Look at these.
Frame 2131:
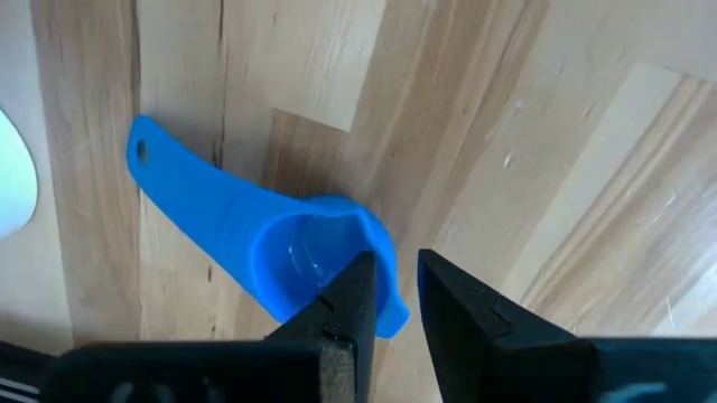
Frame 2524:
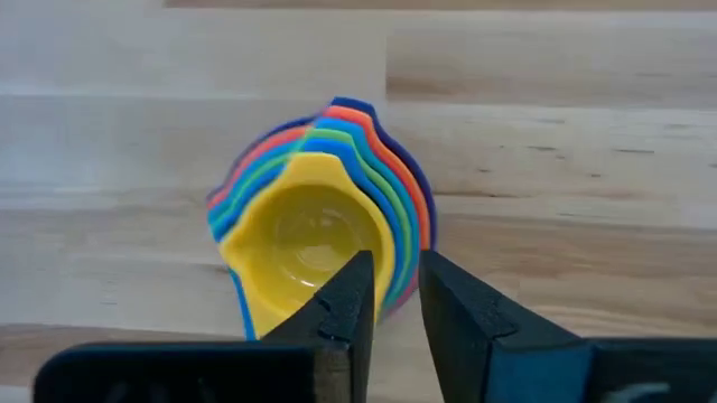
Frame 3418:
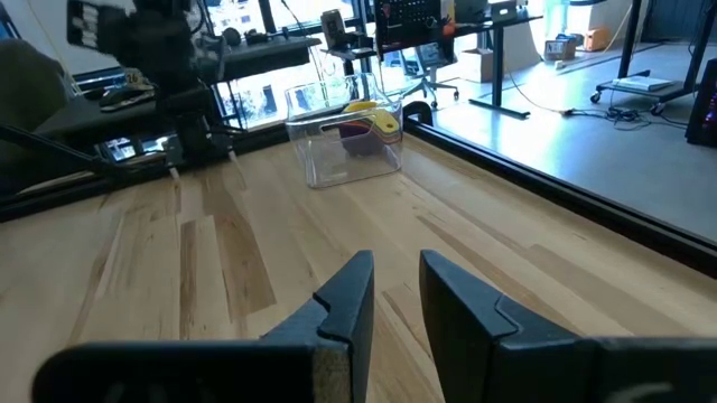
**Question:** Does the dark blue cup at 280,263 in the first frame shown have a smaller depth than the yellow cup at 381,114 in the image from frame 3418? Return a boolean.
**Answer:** True

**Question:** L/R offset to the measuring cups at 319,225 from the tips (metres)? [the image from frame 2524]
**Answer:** Left: 0.028 meters.

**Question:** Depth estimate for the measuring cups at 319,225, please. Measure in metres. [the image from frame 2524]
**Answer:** Roughly 0.135 meters.

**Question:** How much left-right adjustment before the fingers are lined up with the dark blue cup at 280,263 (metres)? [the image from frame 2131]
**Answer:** Left: 0.046 meters.

